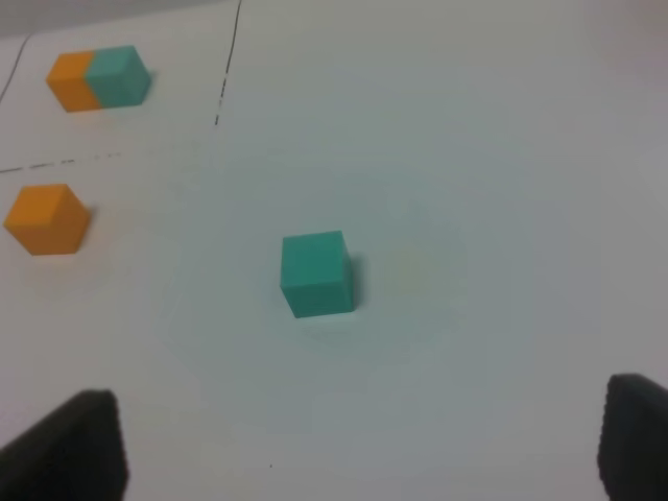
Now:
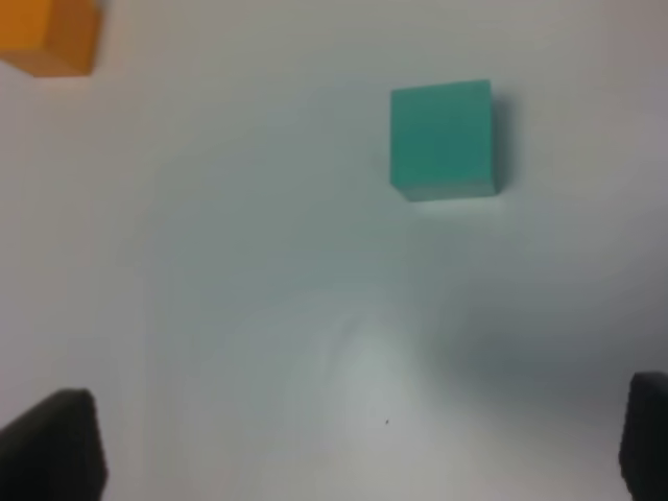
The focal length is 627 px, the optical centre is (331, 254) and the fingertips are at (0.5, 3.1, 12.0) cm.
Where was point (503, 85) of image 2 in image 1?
[356, 250]
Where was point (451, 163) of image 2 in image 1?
[319, 273]
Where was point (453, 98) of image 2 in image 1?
[320, 240]
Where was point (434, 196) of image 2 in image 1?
[311, 309]
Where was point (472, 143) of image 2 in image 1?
[331, 262]
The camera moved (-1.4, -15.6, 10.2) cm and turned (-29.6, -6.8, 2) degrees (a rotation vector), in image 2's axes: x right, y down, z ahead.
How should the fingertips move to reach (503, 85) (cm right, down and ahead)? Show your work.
Same point in image 1: (356, 250)
Lens distortion: small
Without the rotation = (356, 250) rotated by (29.6, 6.8, -2) degrees = (436, -113)
Parallax in y = -113 - 85 = -198 px
Pixels from centre = -113 - 254 = -367 px
Depth = (focal length × move down - pixels from centre × move ahead) / parallax = (627 × (-15.6) - (-367) × 10.2) / (-198) = (-9781.2 - (-3743.4)) / (-198) = -6037.8 / (-198) = 30.5 cm
Right of the camera = (x - centre x) × depth / focal length = (503 - 331) × 30.5 / 627 = 8.4 cm
Down from the camera = (y - centre y) × depth / focal length = (85 - 254) × 30.5 / 627 = -8.2 cm
From the fingertips = (right, down, depth) - fingertips = (8.4, -8.2, 30.5) - (0.5, 3.1, 12.0) = (7.9, -11.3, 18.5) cm
Between the fingers? no
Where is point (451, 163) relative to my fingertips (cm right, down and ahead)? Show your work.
Same point in image 1: (319, 273)
Lens distortion: small
Without the rotation = (319, 273) rotated by (29.6, 6.8, -2) degrees = (393, -80)
Parallax in y = -80 - 163 = -243 px
Pixels from centre = -80 - 254 = -334 px
Depth = (focal length × move down - pixels from centre × move ahead) / parallax = (627 × (-15.6) - (-334) × 10.2) / (-243) = (-9781.2 - (-3406.8)) / (-243) = -6374.4 / (-243) = 26.2 cm
Right of the camera = (x - centre x) × depth / focal length = (451 - 331) × 26.2 / 627 = 5.0 cm
Down from the camera = (y - centre y) × depth / focal length = (163 - 254) × 26.2 / 627 = -3.8 cm
From the fingertips = (right, down, depth) - fingertips = (5.0, -3.8, 26.2) - (0.5, 3.1, 12.0) = (4.5, -6.9, 14.2) cm
Between the fingers? no
